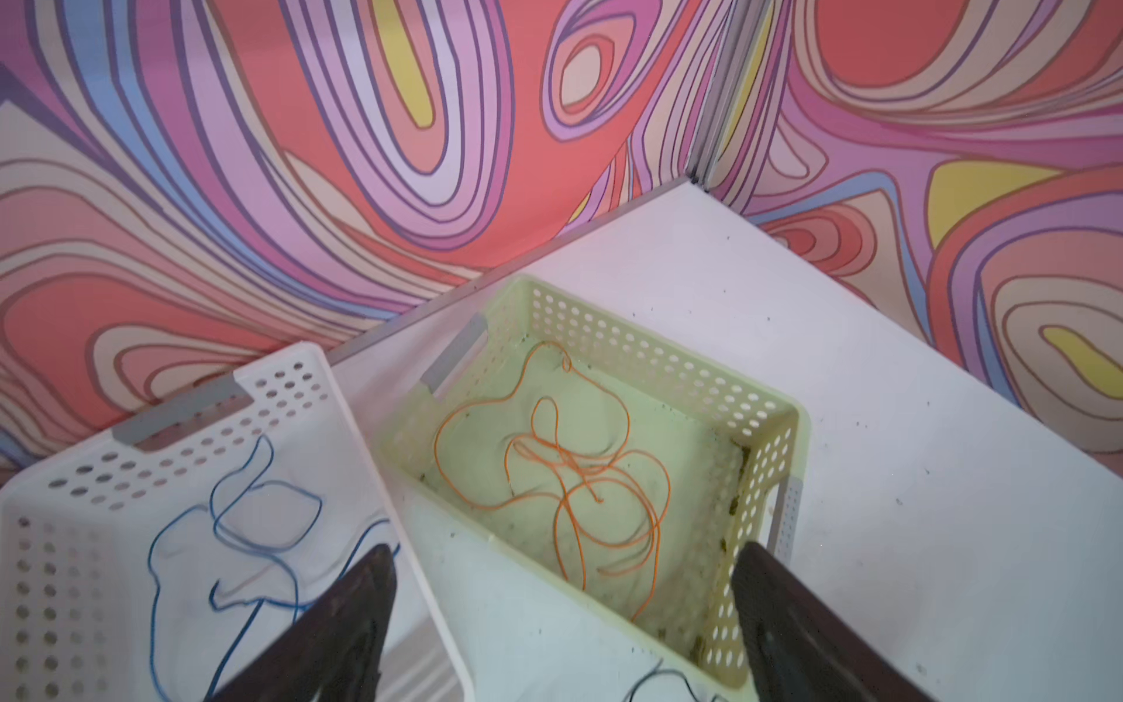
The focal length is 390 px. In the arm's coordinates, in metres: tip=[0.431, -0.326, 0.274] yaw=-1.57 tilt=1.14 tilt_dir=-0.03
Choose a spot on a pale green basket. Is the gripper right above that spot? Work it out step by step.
Pale green basket: at (727, 432)
Going straight down, the gripper lands at: (542, 646)
Gap right in the picture ≈ 0.181 m
Gap up in the picture ≈ 0.161 m
Picture right, in the arm's axes = (cos(yaw), sin(yaw)) = (cos(-1.57), sin(-1.57)) = (0.001, -1.000)
Picture up, in the arm's axes = (-sin(yaw), cos(yaw)) = (1.000, 0.001)
Move = gap right * picture right + gap up * picture up = 0.181 * (0.001, -1.000) + 0.161 * (1.000, 0.001) = (0.161, -0.181) m
Goal = tip + move = (0.431, -0.326) + (0.161, -0.181) = (0.592, -0.507) m
Distance to move = sqrt(0.161^2 + (-0.181)^2) = 0.242 m
Lined up (within 0.02 m)? 0.242 >= 0.02, so no
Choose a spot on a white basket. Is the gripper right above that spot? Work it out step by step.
White basket: at (169, 554)
Going straight down, the gripper lands at: (542, 646)
Gap right in the picture ≈ -0.300 m
Gap up in the picture ≈ 0.058 m
Picture right, in the arm's axes = (cos(yaw), sin(yaw)) = (cos(-1.57), sin(-1.57)) = (0.001, -1.000)
Picture up, in the arm's axes = (-sin(yaw), cos(yaw)) = (1.000, 0.001)
Move = gap right * picture right + gap up * picture up = -0.300 * (0.001, -1.000) + 0.058 * (1.000, 0.001) = (0.058, 0.300) m
Goal = tip + move = (0.431, -0.326) + (0.058, 0.300) = (0.489, -0.026) m
Distance to move = sqrt(0.058^2 + 0.300^2) = 0.306 m
Lined up (within 0.02 m)? 0.306 >= 0.02, so no
